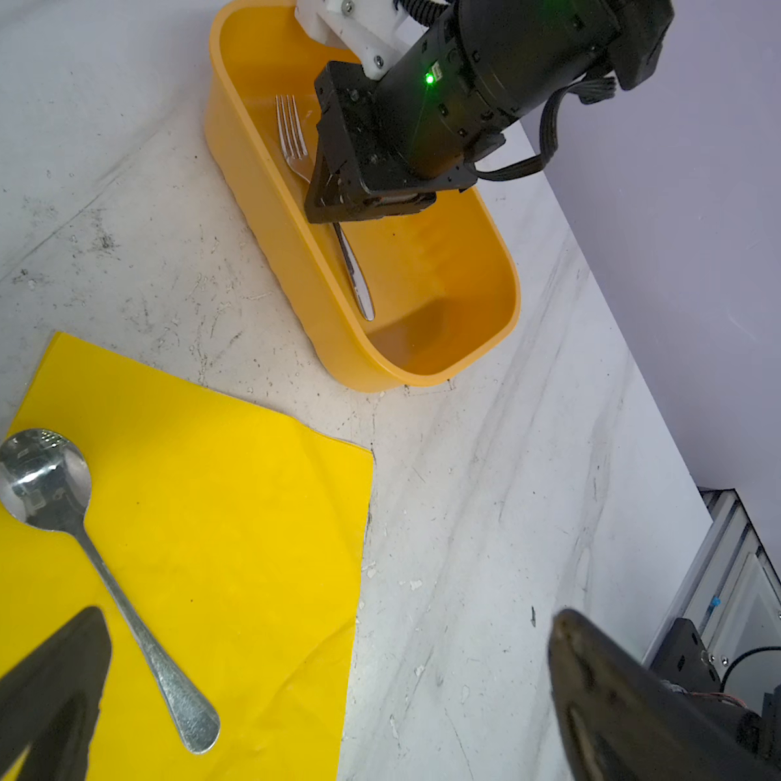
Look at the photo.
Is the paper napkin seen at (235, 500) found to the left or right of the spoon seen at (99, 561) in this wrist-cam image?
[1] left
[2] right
[2] right
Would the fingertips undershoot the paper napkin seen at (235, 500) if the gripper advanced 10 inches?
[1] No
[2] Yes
[1] No
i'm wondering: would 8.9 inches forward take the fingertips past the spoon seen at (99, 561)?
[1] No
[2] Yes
[2] Yes
